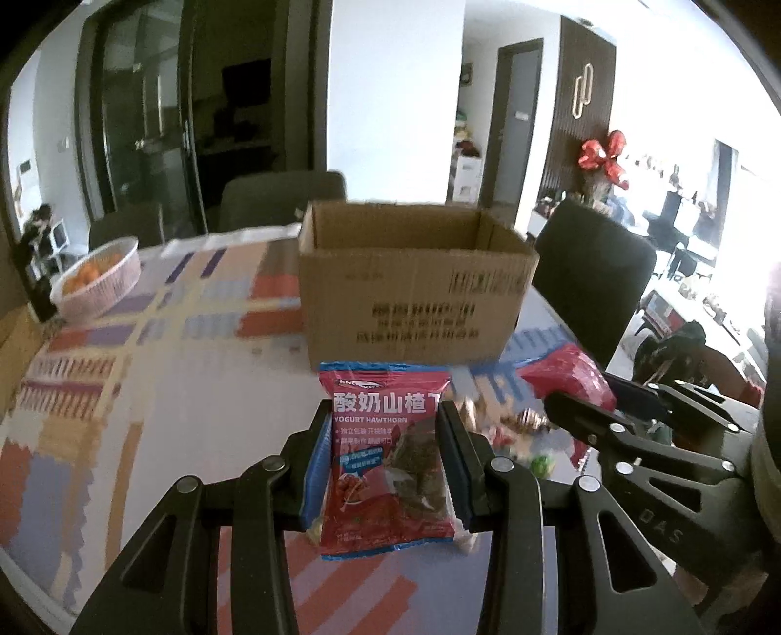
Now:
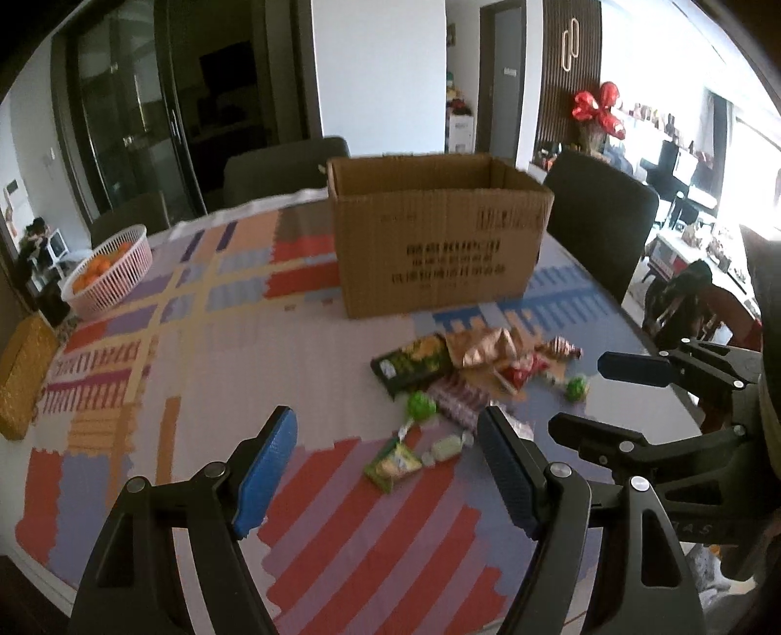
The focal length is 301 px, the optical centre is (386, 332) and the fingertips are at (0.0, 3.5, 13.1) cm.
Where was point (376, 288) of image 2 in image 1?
[339, 346]
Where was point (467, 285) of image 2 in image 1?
[437, 348]
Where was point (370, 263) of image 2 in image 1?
[334, 320]
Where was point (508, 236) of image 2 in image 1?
[484, 300]
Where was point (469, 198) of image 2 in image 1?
[443, 259]
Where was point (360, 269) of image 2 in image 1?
[323, 327]
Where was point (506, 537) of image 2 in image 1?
[442, 612]
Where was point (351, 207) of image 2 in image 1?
[314, 263]
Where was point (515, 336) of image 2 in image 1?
[481, 406]
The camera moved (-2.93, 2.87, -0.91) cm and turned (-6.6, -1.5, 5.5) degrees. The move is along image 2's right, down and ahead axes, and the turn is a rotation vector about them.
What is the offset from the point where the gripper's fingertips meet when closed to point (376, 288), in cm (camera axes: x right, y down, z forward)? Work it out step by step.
Match in image 1: (339, 346)
Lens distortion: small
Corrected for the turn = (339, 346) rotated by (6.6, 1.5, -5.5) degrees = (347, 315)
Shift in x = 347 - 376 = -29 px
Pixels from centre = 347 - 386 = -39 px
Depth = (focal length · move right - pixels from centre · move ahead) / shift = (301 · (-2.93) - (-39) · (-0.91)) / (-29) = (-881.93 - 35.49) / (-29) = -917.42 / (-29) = 31.6 cm
Right of the camera = (x - centre x) · depth / focal length = (376 - 386) · 31.6 / 301 = -1.0 cm
Down from the camera = (y - centre y) · depth / focal length = (288 - 332) · 31.6 / 301 = -4.6 cm
From the fingertips = (right, down, depth) - fingertips = (-1.0, -4.6, 31.6) - (0.0, 3.5, 13.1) = (-1.0, -8.1, 18.5) cm
Between the fingers? no
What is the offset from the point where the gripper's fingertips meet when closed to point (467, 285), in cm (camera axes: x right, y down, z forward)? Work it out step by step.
Match in image 1: (437, 348)
Lens distortion: too large to triangulate
Depth by eye ≈ 33.9 cm
Right of the camera ≈ 9.4 cm
Down from the camera ≈ -5.5 cm
From the fingertips = (right, down, depth) - fingertips = (9.4, -5.5, 33.9) - (0.0, 3.5, 13.1) = (9.4, -9.0, 20.8) cm
Between the fingers? no
